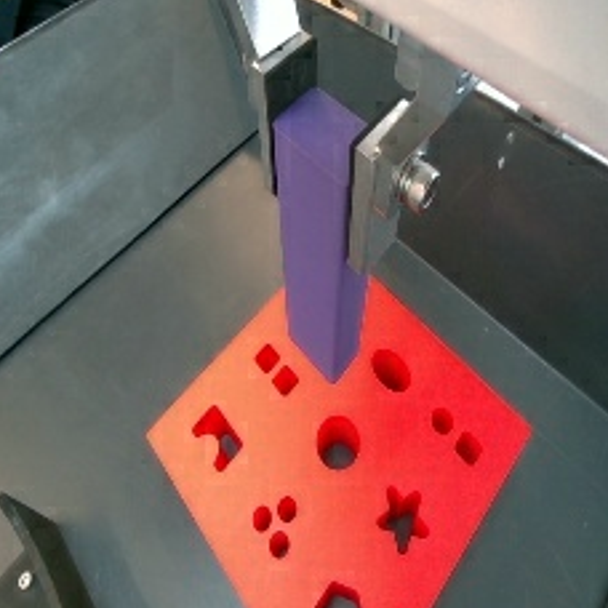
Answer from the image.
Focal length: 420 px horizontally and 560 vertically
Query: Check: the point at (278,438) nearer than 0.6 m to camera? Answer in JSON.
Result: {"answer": true}
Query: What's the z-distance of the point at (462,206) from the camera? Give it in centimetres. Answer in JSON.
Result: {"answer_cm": 41.9}
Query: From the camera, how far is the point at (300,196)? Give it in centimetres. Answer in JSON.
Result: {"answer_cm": 13.9}
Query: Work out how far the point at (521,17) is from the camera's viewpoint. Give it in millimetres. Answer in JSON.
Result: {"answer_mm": 62}
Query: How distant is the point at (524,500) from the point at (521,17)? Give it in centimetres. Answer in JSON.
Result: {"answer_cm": 37.0}
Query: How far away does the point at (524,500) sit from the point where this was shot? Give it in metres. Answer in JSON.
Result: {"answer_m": 0.357}
